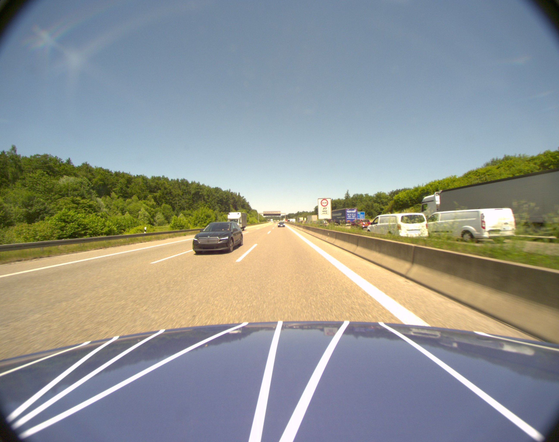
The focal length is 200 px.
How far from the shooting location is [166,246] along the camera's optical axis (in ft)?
49.8

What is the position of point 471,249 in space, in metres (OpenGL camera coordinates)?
(4.76, -0.66, -4.90)

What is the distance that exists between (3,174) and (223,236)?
114 meters

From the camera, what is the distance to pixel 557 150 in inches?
852

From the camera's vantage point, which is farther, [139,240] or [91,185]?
[91,185]

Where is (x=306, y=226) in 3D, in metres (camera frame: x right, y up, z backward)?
(3.83, -0.46, -28.66)

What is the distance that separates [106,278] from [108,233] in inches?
1025

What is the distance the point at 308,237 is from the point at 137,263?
13.6 metres

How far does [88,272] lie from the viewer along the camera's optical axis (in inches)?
283

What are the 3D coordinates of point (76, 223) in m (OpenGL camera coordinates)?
(-24.24, -0.06, -23.30)

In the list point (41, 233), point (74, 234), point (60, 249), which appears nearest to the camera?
point (60, 249)

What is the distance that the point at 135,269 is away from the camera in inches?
293

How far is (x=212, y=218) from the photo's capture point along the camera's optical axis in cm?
4598

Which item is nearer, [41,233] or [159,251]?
[159,251]

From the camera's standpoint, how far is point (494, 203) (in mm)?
13497

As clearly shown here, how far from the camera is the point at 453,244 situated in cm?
446

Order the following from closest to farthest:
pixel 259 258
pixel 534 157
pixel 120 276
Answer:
1. pixel 120 276
2. pixel 259 258
3. pixel 534 157

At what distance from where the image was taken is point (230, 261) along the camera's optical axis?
28.0ft

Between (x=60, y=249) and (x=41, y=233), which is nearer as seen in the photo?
(x=60, y=249)

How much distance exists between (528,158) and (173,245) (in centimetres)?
4279

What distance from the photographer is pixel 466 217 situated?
38.7 feet

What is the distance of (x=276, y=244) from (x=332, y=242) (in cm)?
394

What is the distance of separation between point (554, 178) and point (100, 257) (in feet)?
81.0
